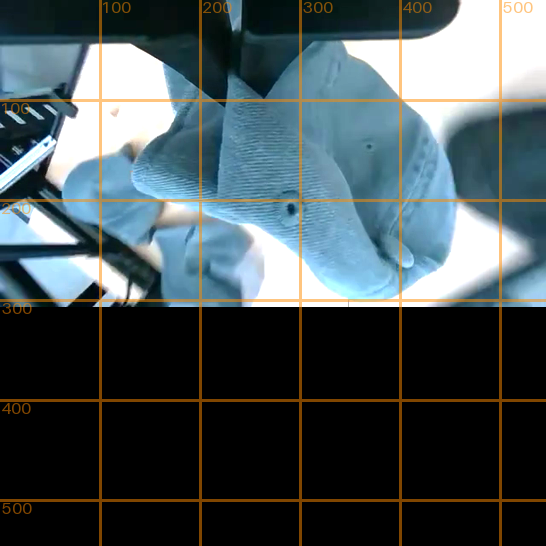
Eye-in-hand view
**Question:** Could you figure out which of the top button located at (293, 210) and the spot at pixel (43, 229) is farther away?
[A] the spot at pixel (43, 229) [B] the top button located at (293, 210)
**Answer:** A

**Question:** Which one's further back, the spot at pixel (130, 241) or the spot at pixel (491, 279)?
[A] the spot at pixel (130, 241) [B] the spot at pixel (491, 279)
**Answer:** A

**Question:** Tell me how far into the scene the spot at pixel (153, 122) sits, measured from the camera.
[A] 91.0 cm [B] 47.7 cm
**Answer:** B

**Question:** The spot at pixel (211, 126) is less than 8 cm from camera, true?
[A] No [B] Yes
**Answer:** A

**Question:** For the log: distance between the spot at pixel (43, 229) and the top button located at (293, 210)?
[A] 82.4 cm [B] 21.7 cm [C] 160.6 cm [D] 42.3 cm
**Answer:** A

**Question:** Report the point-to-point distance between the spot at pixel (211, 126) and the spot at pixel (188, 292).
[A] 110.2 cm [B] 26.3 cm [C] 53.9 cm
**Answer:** C

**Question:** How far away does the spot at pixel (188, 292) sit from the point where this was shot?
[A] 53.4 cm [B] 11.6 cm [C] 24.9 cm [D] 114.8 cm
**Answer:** A

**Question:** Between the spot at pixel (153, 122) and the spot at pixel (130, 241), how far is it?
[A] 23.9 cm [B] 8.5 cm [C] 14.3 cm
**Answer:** A

